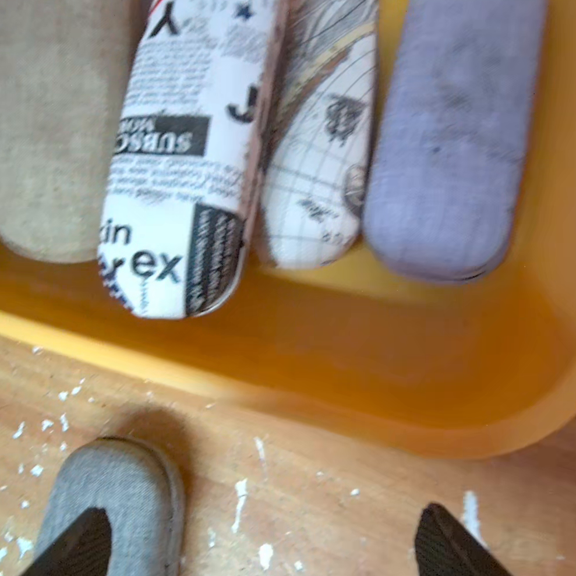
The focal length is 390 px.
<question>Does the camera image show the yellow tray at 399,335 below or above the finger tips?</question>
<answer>In the camera image, the yellow tray at 399,335 is above the finger tips.</answer>
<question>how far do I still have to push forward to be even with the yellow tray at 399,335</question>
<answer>Still 10.2 centimeters.</answer>
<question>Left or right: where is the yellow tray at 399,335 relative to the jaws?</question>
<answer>Right, I think.</answer>
